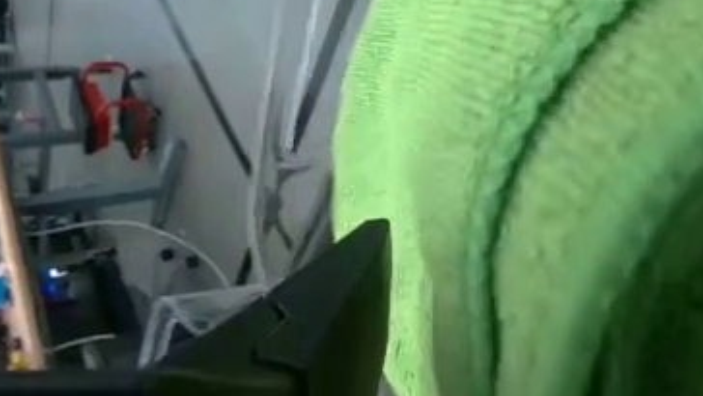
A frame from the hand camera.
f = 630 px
Q: Work out where to send the fingers, relative to themselves, to reach the green cloth seen at (x=628, y=72). Use centimetres. Tell me briefly.
A: Looks like 1 cm right, 4 cm up and 3 cm back.
